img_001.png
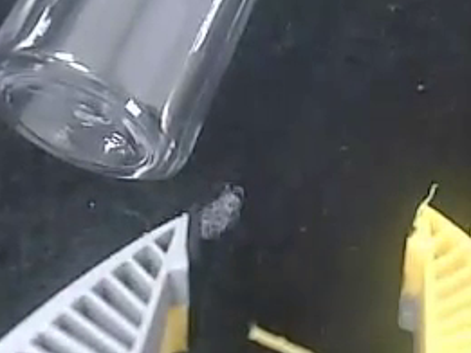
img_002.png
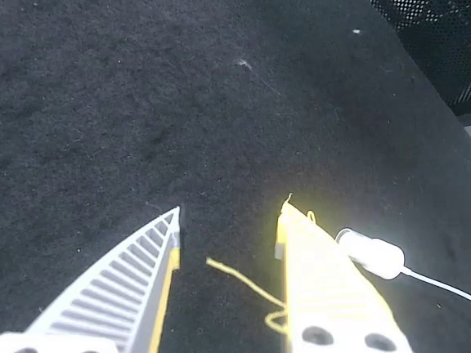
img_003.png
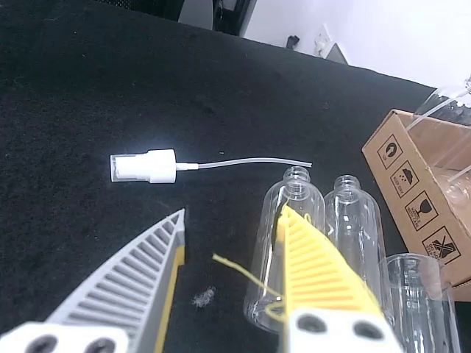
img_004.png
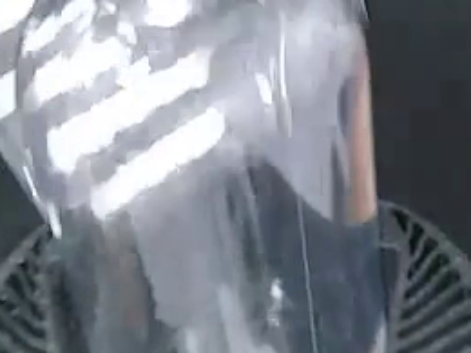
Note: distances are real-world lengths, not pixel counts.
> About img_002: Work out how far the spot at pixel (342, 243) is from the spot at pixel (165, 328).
0.131 m
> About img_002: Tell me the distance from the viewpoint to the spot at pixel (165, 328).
0.183 m
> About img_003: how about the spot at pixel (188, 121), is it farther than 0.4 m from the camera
nope
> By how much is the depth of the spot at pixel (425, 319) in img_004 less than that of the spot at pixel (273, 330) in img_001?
0.078 m
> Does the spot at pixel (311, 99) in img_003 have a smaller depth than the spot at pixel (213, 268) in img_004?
nope
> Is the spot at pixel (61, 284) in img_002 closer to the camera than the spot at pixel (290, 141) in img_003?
yep
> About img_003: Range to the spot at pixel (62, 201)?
0.204 m
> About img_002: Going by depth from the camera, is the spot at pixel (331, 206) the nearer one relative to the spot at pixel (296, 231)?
nope
